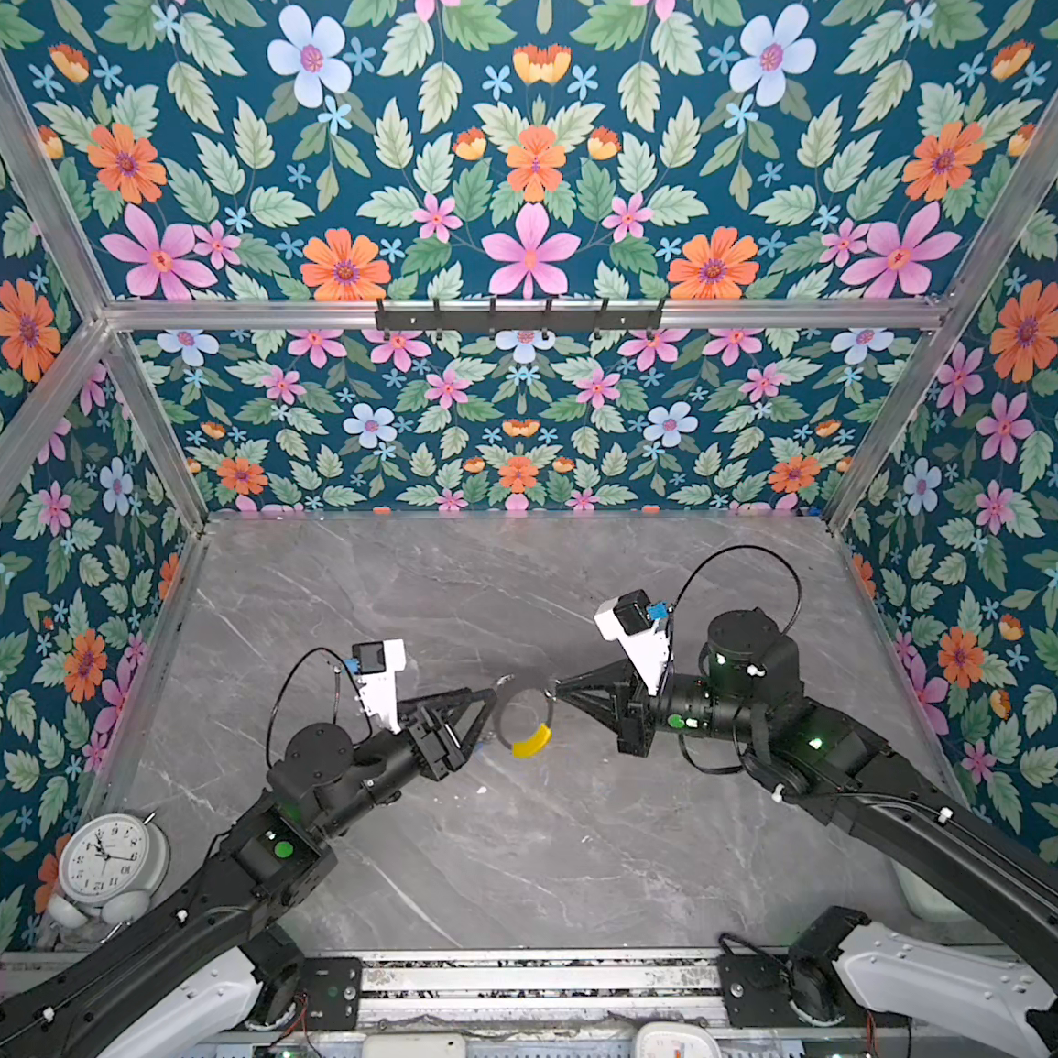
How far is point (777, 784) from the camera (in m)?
0.55
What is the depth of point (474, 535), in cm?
121.6
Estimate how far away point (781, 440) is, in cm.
114.9
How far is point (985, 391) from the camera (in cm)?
91.7
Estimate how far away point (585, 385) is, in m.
1.06
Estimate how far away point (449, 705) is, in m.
0.65
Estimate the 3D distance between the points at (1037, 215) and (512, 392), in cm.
70.1
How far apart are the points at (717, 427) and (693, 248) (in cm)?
32.0
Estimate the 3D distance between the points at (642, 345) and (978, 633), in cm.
62.5
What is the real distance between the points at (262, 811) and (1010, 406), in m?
1.02
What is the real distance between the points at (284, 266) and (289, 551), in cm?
47.4
